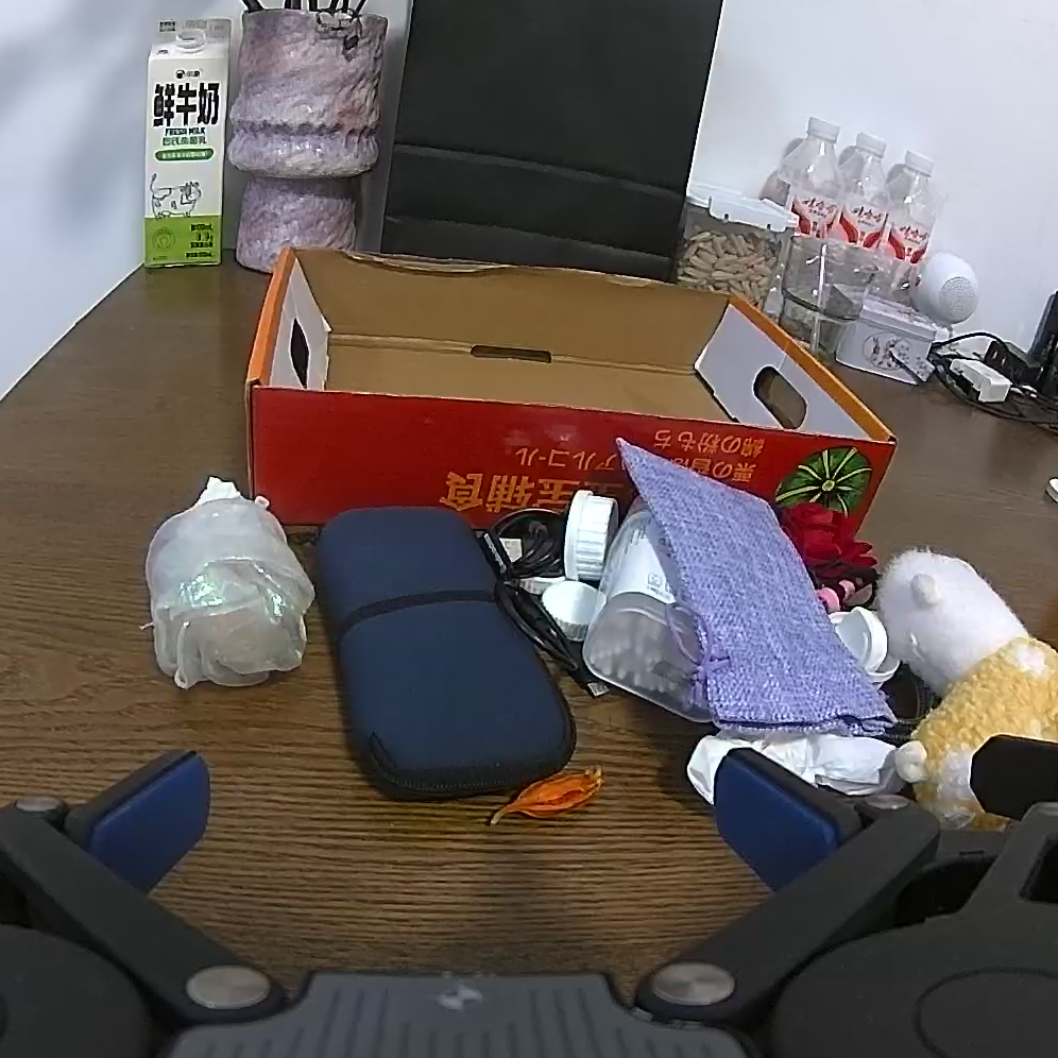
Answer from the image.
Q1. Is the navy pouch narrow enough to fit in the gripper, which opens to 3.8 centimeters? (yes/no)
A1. no

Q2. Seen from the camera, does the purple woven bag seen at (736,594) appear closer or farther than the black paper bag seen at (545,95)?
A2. closer

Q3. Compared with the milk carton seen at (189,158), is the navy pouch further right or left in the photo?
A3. right

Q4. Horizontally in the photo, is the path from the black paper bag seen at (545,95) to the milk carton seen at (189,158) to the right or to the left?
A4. left

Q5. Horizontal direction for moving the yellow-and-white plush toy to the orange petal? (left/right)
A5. left

